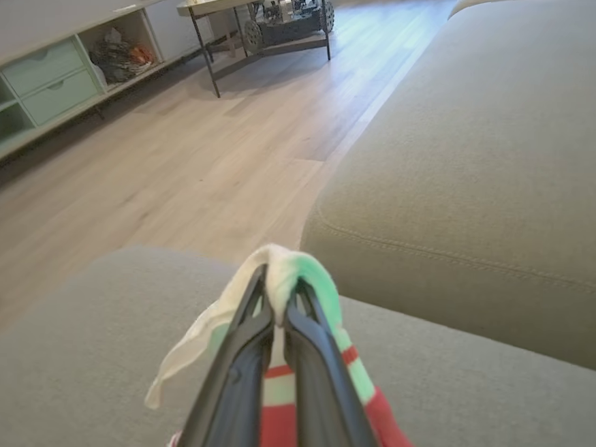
The camera sees the point at (305, 0) at a depth of 268 centimetres.
The camera sees the beige sofa at pixel (519, 141) at a depth of 45 centimetres.
The camera sees the point at (540, 118) at a depth of 48 centimetres.
The camera sees the point at (231, 122) at a depth of 164 centimetres.
